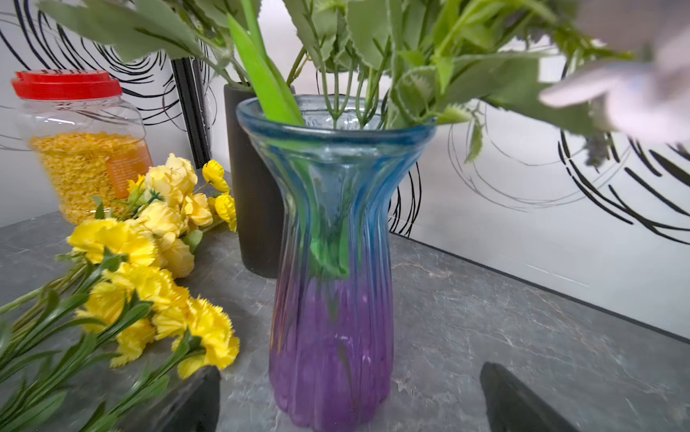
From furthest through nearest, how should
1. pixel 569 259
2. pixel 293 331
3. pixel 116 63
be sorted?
pixel 116 63, pixel 569 259, pixel 293 331

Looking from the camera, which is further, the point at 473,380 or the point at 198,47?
the point at 473,380

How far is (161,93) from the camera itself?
0.63 meters

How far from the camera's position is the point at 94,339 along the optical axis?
0.20m

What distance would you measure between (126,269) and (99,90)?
29.5 centimetres

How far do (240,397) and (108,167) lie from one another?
372 millimetres

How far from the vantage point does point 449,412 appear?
8.84 inches

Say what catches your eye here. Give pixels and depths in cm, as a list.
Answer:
- vase [331,256]: 15.5 cm

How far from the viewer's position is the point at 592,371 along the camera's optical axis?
26.1 centimetres

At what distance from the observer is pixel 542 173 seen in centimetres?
35.4

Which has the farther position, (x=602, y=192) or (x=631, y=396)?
(x=602, y=192)

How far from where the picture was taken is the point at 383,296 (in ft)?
0.57

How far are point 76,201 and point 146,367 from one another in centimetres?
30.5

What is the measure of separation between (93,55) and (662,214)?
2.987 ft

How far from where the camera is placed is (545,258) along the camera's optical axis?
0.38 meters

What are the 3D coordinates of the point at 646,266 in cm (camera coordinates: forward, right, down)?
(32.3, 37.4, 5.8)

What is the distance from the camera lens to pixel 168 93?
63.8 centimetres

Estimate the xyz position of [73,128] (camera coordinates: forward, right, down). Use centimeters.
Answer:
(38.0, -37.3, -11.2)
